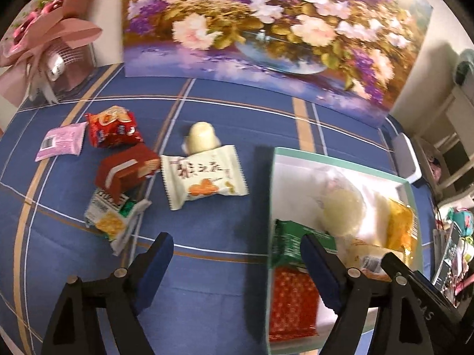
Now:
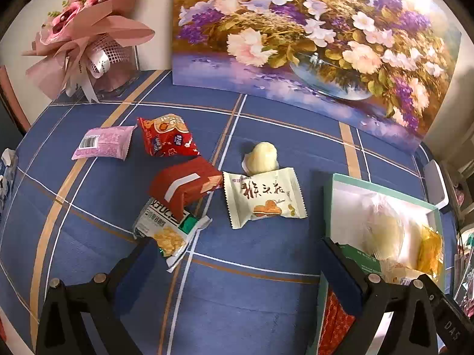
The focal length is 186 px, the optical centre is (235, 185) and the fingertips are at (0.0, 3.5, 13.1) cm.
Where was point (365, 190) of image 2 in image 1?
[318, 164]
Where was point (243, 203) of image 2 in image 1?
[179, 184]
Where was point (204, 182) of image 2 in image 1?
[139, 166]
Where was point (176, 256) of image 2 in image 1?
[119, 240]
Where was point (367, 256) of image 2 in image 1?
[317, 233]
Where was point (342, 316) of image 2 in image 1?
[296, 298]
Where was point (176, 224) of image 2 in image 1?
[117, 209]
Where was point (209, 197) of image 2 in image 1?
[151, 181]
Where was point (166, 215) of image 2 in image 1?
[108, 201]
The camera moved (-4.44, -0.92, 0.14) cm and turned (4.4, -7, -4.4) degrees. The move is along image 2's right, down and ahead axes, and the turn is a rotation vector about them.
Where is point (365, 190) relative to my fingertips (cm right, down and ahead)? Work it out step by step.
In image 1: (318, 164)
Lens distortion: too large to triangulate
Depth ≈ 21.7 cm
Right of the camera ≈ 18.3 cm
Down from the camera ≈ 0.8 cm
Offset = (right, down, depth) - fingertips = (18.3, 0.8, 21.7) - (0.0, 3.5, 13.1) = (18.3, -2.7, 8.6) cm
If I closed now, would that point be between the fingertips? no
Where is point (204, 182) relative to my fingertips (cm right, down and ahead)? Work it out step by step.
In image 1: (139, 166)
Lens distortion: too large to triangulate
Depth ≈ 18.7 cm
Right of the camera = (x - centre x) · depth / focal length = (204 - 235) · 18.7 / 186 = -3.1 cm
Down from the camera = (y - centre y) · depth / focal length = (182 - 185) · 18.7 / 186 = -0.3 cm
Offset = (right, down, depth) - fingertips = (-3.1, -0.3, 18.7) - (0.0, 3.5, 13.1) = (-3.1, -3.8, 5.6) cm
If I closed now, would that point be between the fingertips? no
